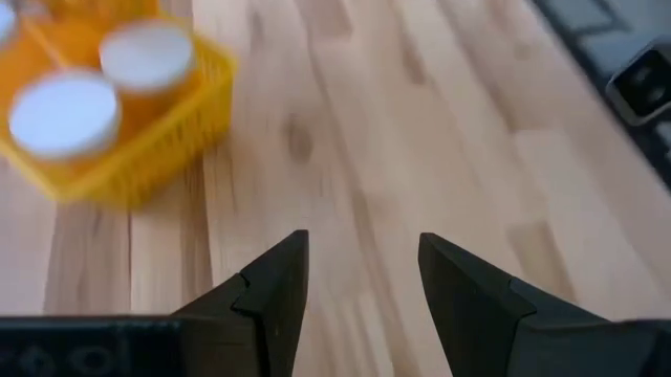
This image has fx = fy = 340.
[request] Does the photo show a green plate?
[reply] no
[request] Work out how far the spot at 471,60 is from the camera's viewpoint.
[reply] approximately 28.6 centimeters
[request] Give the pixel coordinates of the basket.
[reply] 126,157
